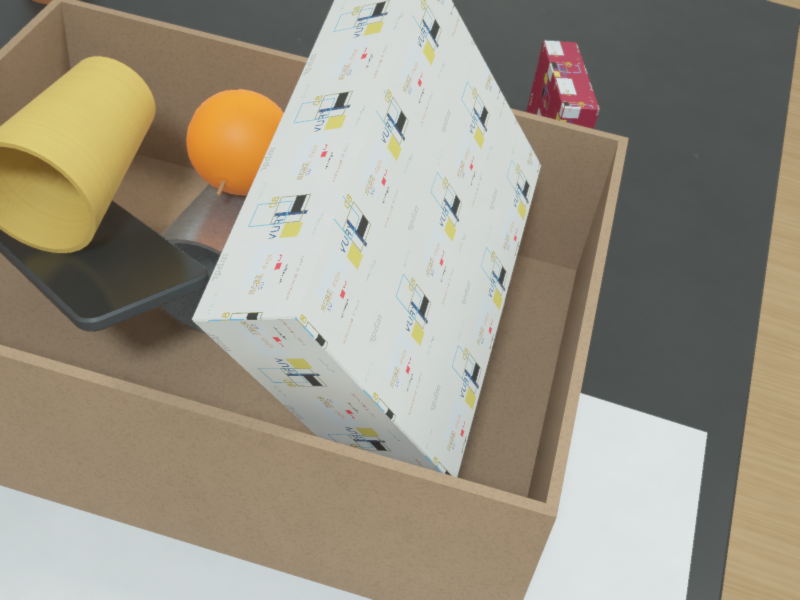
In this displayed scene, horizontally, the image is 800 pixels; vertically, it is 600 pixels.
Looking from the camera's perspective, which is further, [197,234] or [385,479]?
[197,234]

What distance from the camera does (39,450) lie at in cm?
53.4

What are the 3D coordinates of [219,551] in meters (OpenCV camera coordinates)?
(-0.098, 0.137, 0.557)

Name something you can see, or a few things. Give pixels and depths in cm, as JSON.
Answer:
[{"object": "cup", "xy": [79, 144], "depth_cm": 55.8}]

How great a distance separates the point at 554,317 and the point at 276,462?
0.935ft

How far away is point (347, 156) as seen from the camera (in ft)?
1.525

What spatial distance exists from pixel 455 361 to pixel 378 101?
141 millimetres

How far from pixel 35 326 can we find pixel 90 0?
1.328 feet

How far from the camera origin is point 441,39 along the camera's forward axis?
0.531 metres

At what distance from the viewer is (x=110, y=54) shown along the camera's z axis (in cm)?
72.1

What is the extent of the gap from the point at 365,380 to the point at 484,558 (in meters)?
0.109

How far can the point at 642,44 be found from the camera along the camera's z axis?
3.225ft

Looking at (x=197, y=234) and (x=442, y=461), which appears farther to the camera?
(x=197, y=234)

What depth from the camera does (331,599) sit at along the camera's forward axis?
54.6cm

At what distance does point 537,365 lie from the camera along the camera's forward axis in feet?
2.213

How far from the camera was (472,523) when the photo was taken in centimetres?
47.5

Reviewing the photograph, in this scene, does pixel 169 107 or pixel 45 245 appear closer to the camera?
pixel 45 245

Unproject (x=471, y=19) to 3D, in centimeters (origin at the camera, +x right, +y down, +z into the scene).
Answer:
(6.8, -26.8, 98.0)
